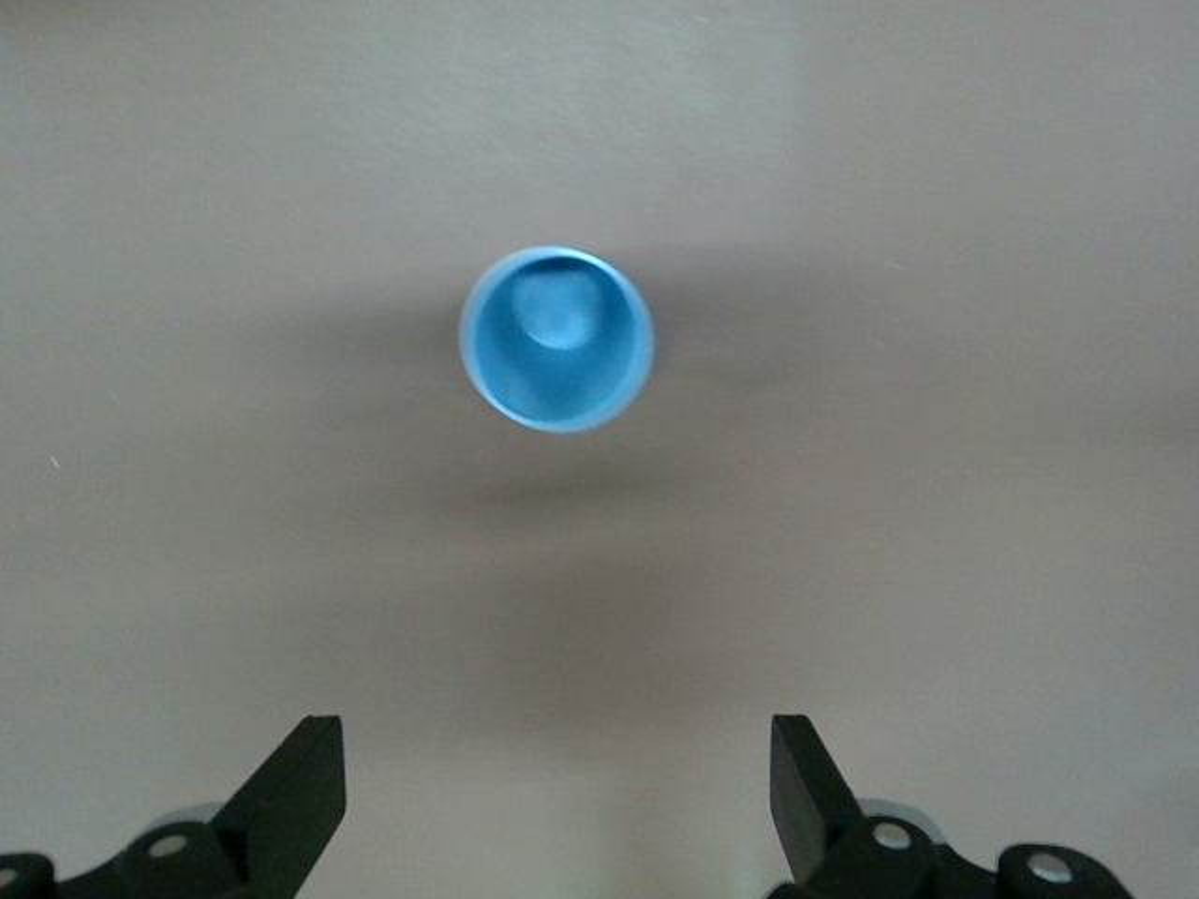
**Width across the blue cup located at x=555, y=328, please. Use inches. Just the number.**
3.5

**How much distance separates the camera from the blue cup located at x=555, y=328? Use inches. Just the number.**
16.4

